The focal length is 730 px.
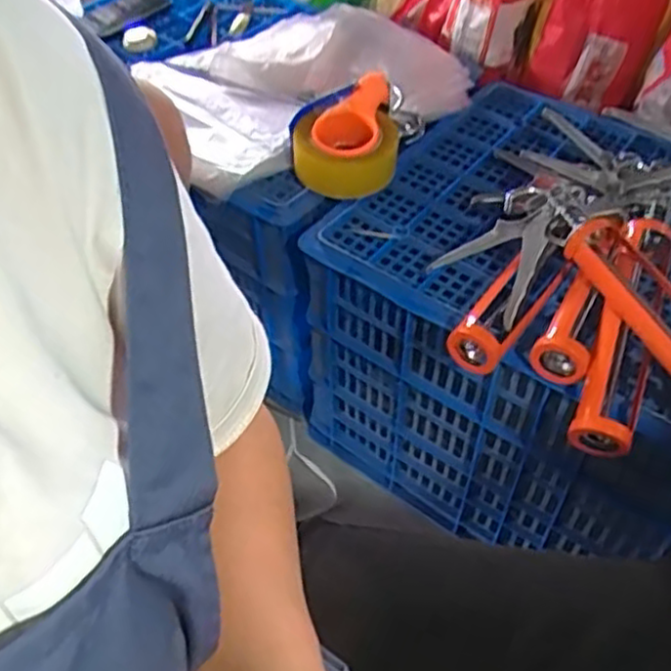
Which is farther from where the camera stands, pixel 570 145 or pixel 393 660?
pixel 570 145

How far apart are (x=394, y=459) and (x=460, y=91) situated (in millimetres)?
547

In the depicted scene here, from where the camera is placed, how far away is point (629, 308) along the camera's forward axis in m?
0.664

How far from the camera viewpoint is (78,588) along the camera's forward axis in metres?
0.214

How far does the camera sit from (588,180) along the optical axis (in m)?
0.817

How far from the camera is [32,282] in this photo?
21.2 centimetres

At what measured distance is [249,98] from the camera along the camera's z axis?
3.407ft

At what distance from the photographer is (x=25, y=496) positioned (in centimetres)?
20.4

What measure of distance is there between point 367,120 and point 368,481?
518mm

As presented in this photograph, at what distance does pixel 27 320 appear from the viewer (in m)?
0.212

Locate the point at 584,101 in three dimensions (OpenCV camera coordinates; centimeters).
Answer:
(39.1, -36.8, 114.9)

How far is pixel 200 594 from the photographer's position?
0.854 ft

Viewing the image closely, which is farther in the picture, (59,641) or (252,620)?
(252,620)

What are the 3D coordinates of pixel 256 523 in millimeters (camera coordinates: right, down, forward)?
(-37, 88, 339)

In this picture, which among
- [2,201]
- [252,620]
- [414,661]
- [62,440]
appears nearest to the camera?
[2,201]

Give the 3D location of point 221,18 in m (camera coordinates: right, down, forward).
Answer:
(-0.198, -0.550, 1.264)

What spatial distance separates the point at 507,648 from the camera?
0.450 meters

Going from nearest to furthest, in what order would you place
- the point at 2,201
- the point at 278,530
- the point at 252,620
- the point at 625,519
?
the point at 2,201, the point at 252,620, the point at 278,530, the point at 625,519

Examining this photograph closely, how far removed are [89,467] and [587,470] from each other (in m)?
0.656

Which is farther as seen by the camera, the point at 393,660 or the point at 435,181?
the point at 435,181

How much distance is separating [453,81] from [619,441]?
65.7 cm

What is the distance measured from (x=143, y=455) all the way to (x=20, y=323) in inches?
2.30

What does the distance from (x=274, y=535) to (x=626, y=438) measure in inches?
15.60
